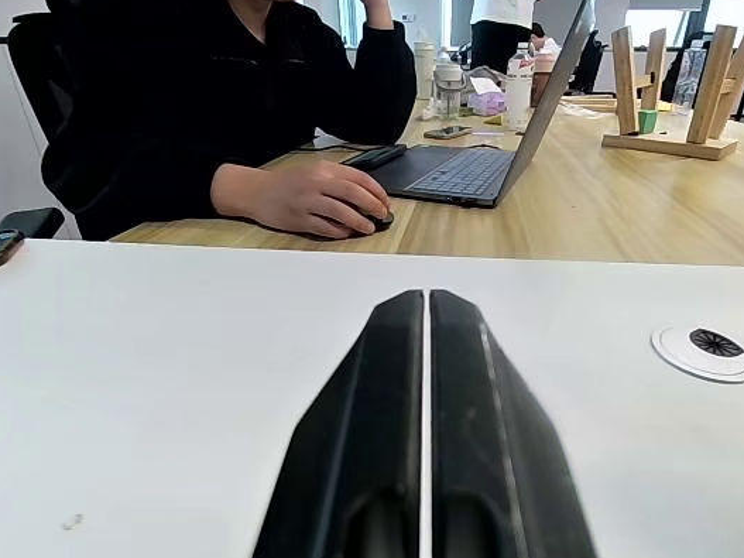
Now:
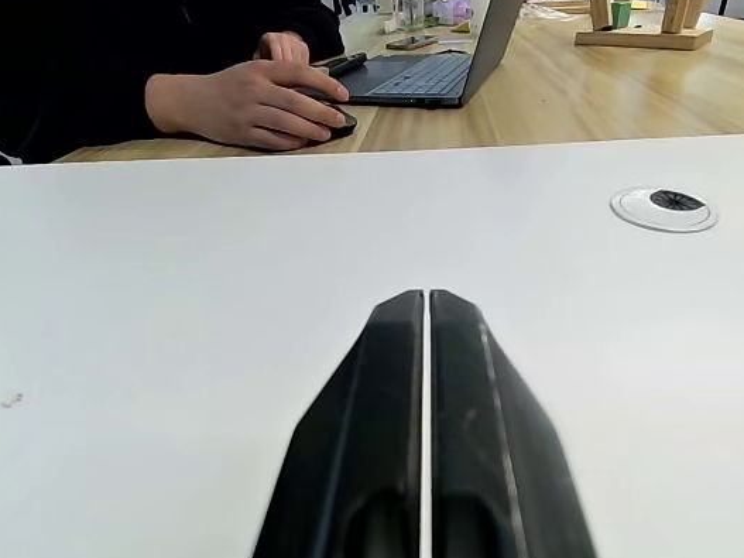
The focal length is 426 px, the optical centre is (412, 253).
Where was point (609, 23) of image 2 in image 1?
[635, 129]
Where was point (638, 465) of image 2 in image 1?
out of view
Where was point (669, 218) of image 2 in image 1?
[709, 363]
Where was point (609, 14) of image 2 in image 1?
[636, 121]
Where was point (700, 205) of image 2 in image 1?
[741, 352]
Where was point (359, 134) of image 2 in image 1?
[399, 229]
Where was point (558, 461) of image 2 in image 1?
on the gripper
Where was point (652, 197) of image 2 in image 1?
[692, 335]
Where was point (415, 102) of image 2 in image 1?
[452, 200]
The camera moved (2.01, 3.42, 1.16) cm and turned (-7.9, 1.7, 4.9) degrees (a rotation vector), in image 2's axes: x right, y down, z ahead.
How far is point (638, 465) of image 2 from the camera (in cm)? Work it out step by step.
Same point in image 1: out of view, so can't triangulate
Depth by eye: about 13.6 cm
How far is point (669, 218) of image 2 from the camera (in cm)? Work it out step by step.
Same point in image 1: (709, 363)
Lens distortion: small
Corrected for the turn = (709, 363) rotated by (7.9, -1.7, -4.9) degrees = (690, 277)
Parallax in y = 277 - 218 = 59 px
Pixels from centre = 277 - 253 = 24 px
Depth = (focal length * move down - pixels from centre * move ahead) / parallax = (426 * 3.42 - 24 * 1.16) / 59 = (1456.92 - 27.84) / 59 = 1429.08 / 59 = 24.2 cm
